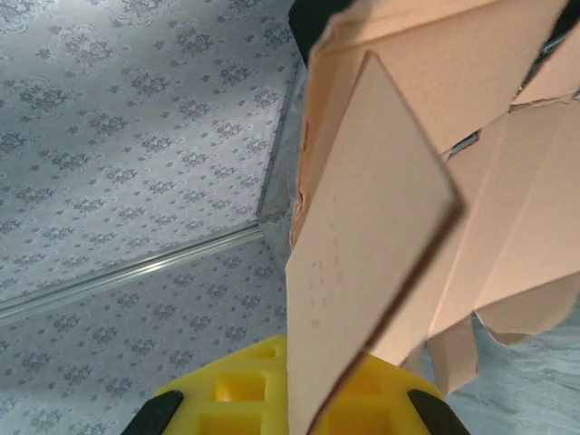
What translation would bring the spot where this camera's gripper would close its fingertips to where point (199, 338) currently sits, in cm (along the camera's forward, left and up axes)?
(71.4, 21.0, -24.1)

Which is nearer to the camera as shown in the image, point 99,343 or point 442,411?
point 442,411

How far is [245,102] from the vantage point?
24.04 inches

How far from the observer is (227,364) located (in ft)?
0.242

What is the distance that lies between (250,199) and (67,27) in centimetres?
53.4

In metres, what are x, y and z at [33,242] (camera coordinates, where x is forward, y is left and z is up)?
(0.638, 0.470, -0.045)

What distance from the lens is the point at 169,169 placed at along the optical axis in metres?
0.657

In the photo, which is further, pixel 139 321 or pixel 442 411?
pixel 139 321

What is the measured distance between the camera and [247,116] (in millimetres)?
639

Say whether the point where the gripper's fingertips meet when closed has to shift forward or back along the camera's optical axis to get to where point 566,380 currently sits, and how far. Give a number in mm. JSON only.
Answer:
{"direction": "forward", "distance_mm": 240}

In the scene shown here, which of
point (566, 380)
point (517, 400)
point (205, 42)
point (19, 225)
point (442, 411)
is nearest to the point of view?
point (442, 411)

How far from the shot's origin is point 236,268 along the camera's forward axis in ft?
3.021

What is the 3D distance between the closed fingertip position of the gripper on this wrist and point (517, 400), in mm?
419

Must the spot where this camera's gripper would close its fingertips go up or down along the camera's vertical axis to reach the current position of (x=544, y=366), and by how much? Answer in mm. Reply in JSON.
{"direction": "down", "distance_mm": 113}

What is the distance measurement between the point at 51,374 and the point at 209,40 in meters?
0.711

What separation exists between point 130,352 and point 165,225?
0.285 metres

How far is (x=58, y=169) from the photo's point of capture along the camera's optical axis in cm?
53.9

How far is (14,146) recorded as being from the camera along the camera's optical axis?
0.478 metres

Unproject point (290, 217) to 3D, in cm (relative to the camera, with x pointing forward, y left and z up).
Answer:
(75.9, 0.2, 0.0)

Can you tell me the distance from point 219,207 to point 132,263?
24.9cm

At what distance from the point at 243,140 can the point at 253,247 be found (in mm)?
361

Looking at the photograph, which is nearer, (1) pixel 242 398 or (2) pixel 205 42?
(1) pixel 242 398

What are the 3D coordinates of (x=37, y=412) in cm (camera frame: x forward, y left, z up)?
(67.2, 48.6, -37.3)

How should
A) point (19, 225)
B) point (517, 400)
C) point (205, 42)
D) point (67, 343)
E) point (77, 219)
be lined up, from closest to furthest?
point (517, 400)
point (205, 42)
point (19, 225)
point (77, 219)
point (67, 343)

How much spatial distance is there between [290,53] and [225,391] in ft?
1.906

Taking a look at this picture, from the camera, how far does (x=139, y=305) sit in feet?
2.686

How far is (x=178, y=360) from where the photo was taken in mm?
773
